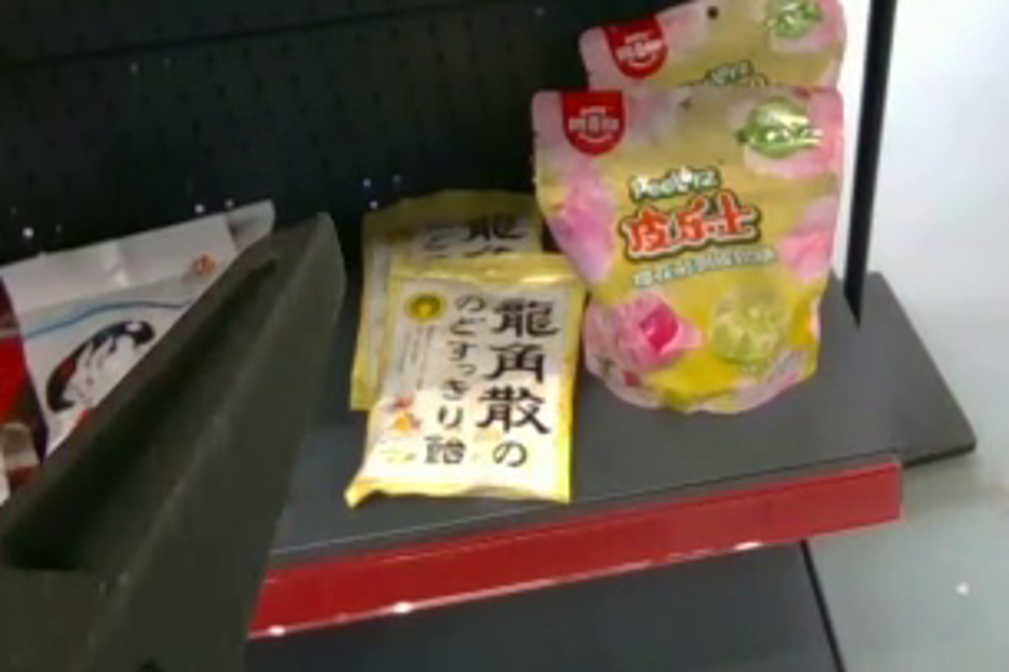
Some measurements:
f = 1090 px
The depth at the yellow bag seen at column 484, row 312 is 0.72 m.
To grasp the yellow bag seen at column 484, row 312, the gripper must open about 0.12 m.
